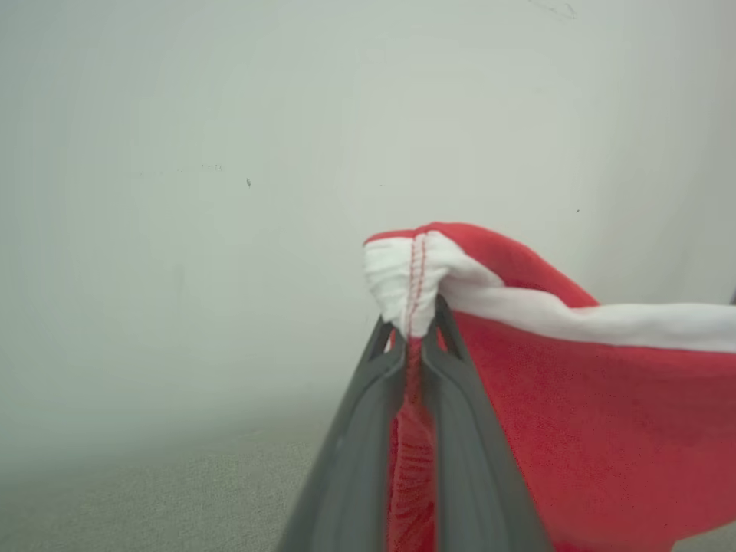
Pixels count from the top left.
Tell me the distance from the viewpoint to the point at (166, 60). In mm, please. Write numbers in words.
Three hundred seventy millimetres.
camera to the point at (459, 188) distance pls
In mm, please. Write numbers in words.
Five hundred thirty-nine millimetres.
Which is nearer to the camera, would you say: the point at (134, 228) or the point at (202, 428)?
The point at (134, 228).
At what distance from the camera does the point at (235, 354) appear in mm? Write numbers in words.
Five hundred twelve millimetres.
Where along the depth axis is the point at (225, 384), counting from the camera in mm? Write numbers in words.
Five hundred twenty-three millimetres.
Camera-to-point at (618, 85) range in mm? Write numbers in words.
Five hundred seventy-six millimetres.
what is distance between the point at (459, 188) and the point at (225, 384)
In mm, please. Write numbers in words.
Four hundred twenty-six millimetres.
